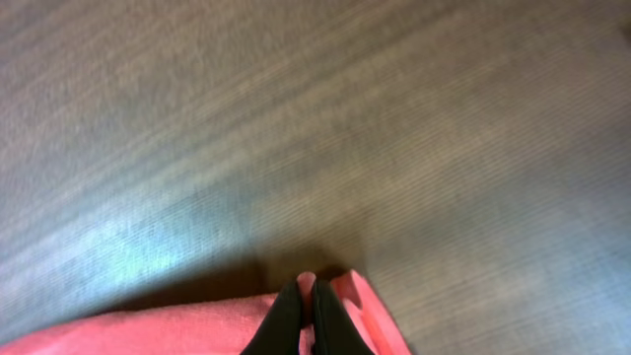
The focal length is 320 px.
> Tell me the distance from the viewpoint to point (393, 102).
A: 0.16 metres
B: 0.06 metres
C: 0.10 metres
A
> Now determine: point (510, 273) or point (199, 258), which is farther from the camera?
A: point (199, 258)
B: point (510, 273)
A
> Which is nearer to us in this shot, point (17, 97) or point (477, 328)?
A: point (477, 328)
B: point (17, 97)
A
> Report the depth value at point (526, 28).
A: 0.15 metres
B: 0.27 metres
A
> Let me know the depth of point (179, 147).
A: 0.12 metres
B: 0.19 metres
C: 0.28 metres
B
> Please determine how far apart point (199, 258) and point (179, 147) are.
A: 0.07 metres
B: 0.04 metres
A
